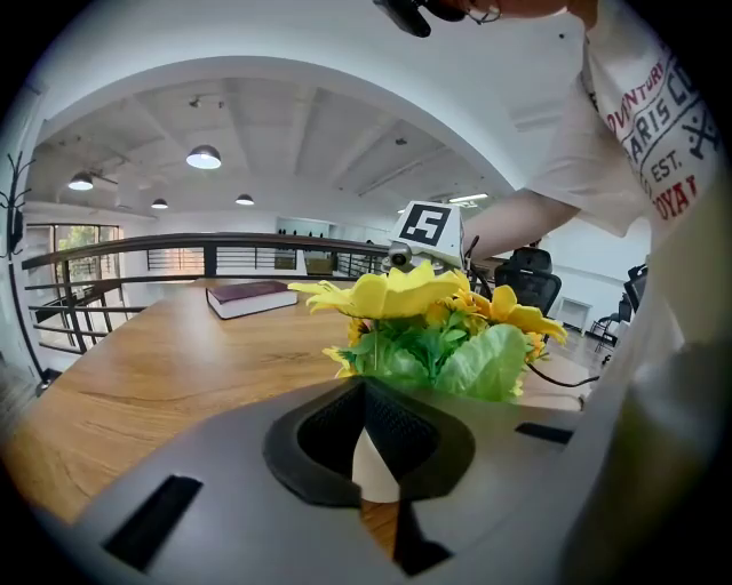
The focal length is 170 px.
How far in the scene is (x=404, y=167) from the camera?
3803mm

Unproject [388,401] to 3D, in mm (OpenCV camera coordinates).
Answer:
(13, 55, 79)

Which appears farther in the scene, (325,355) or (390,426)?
(325,355)

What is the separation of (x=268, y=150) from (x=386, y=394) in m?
5.44

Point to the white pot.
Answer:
[375, 455]

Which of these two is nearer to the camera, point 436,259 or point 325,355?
point 436,259

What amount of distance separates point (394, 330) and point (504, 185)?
2865 mm

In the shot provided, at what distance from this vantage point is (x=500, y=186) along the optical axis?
1.76 meters

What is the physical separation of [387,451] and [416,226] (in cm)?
21.2

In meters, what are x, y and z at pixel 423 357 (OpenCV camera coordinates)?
(0.042, 0.043, 0.111)

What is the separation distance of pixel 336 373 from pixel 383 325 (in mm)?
156

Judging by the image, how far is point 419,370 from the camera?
10.8 centimetres

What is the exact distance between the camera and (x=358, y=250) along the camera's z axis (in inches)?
41.16

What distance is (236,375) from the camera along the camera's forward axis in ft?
0.62

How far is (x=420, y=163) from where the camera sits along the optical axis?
3484mm

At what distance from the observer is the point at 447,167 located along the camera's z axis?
3.33m

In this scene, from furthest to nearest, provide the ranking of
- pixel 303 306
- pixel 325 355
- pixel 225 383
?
pixel 303 306, pixel 325 355, pixel 225 383

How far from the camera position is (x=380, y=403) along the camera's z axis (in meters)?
0.08
